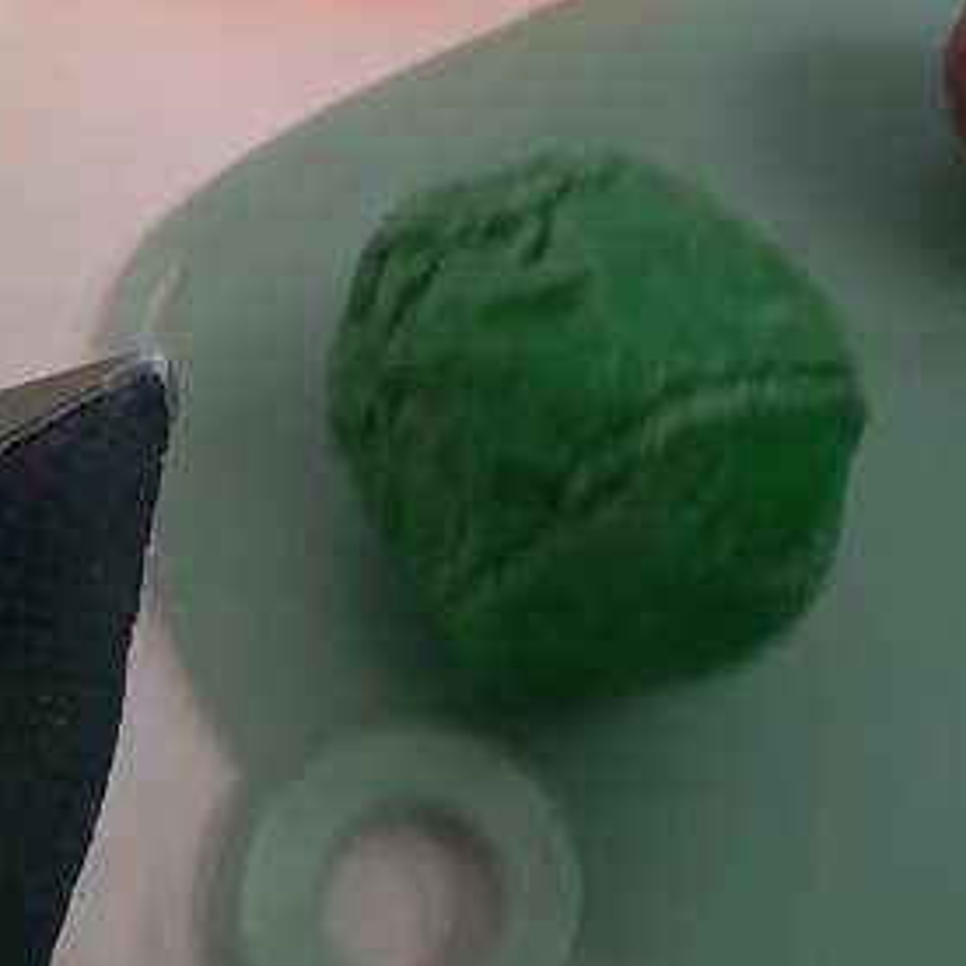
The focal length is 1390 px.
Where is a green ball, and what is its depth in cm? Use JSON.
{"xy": [593, 400], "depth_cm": 12.9}
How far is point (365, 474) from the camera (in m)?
0.146
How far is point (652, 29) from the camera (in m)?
0.249
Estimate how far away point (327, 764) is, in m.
0.149
